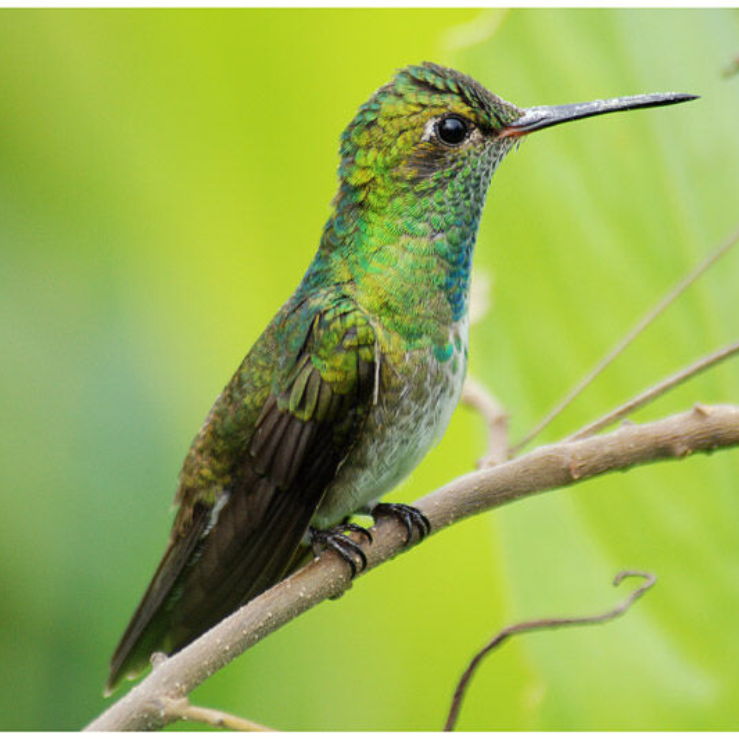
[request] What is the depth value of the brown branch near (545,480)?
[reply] 0.192 m
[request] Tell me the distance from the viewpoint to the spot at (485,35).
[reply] 0.228 m
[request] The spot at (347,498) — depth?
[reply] 0.218 m
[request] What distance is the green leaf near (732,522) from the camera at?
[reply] 0.231 m
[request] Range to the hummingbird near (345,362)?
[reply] 0.208 m
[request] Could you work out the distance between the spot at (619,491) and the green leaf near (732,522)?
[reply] 0.015 m
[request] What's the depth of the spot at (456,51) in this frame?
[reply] 0.228 m
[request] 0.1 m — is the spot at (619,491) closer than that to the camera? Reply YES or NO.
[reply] NO
